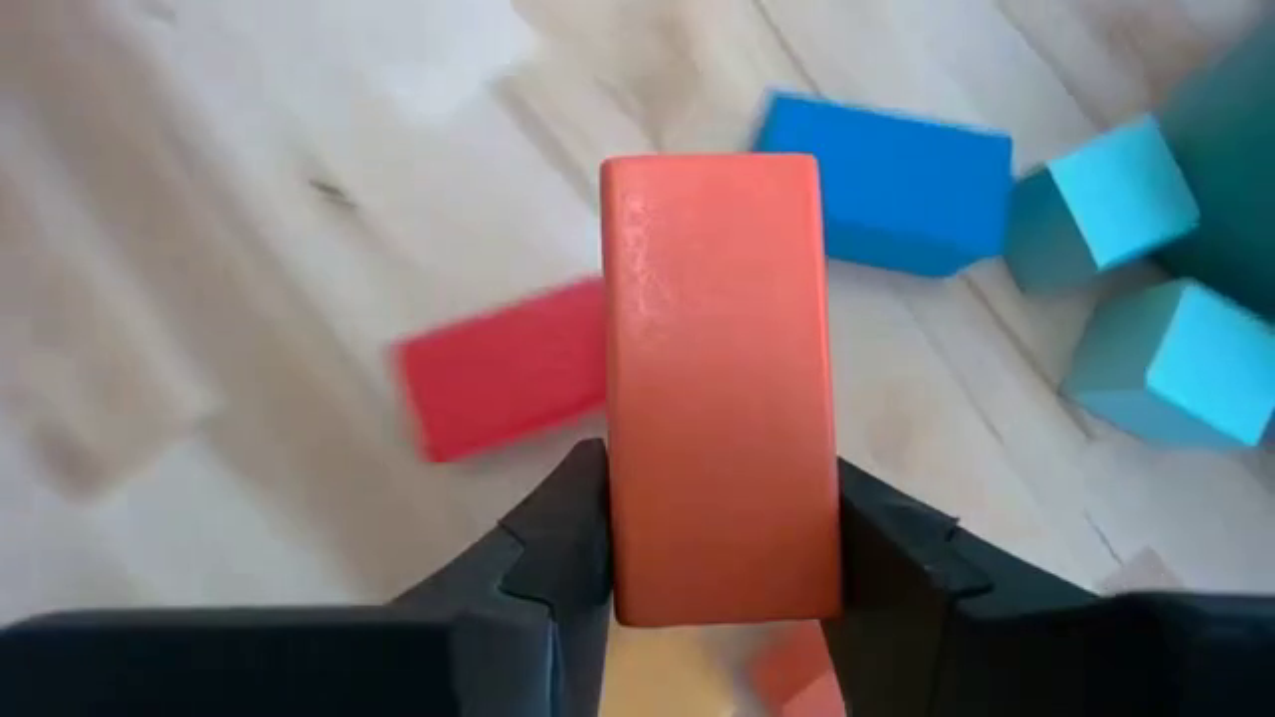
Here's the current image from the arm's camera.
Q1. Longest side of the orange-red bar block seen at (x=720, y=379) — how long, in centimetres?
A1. 6.2

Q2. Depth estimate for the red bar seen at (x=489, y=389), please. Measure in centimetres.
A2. 15.1

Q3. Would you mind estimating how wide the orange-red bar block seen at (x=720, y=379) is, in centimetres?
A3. 2.9

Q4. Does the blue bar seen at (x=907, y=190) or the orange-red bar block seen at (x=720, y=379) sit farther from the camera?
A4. blue bar

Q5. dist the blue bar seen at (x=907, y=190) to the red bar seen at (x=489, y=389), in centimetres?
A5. 11.0

